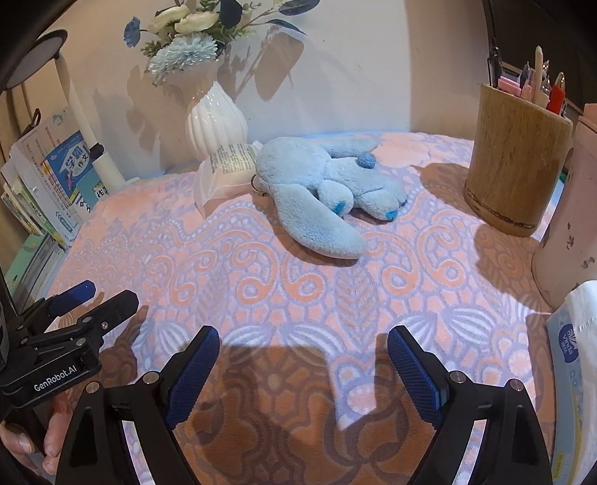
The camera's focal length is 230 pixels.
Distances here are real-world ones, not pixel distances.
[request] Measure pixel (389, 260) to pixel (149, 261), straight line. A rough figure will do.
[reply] 22 centimetres
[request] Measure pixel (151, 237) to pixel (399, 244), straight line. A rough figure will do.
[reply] 26 centimetres
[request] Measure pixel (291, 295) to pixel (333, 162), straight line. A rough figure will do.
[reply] 11 centimetres
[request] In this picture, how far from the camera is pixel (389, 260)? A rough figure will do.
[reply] 15 centimetres
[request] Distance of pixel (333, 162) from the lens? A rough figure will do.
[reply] 19 centimetres
